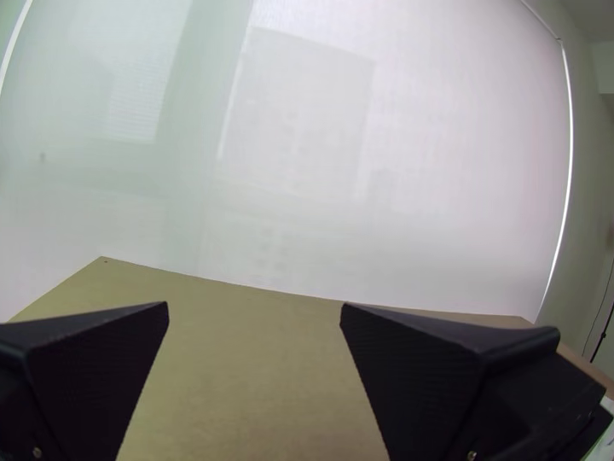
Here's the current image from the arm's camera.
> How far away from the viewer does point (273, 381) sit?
Roughly 29.9 centimeters.
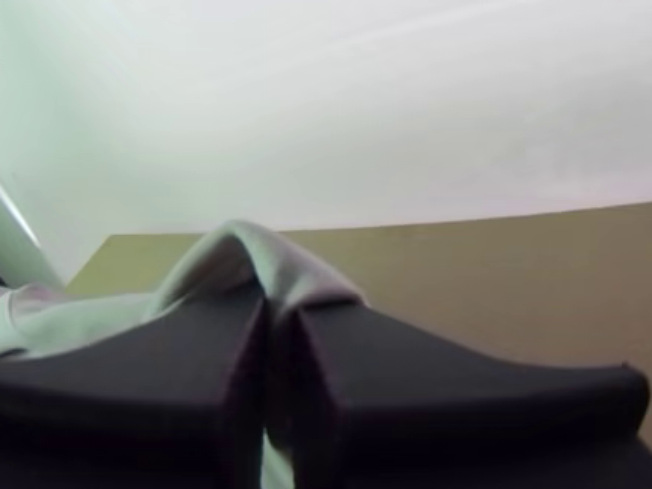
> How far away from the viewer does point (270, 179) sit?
Roughly 67.1 centimeters.
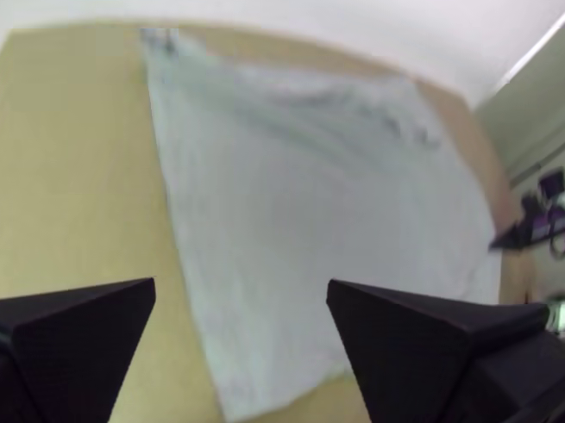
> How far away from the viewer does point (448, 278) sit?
Roughly 42.4 centimeters.
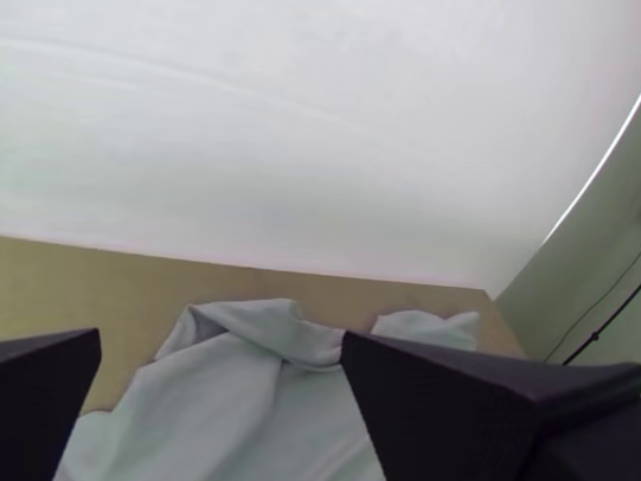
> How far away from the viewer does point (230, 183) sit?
Roughly 47.7 centimeters.
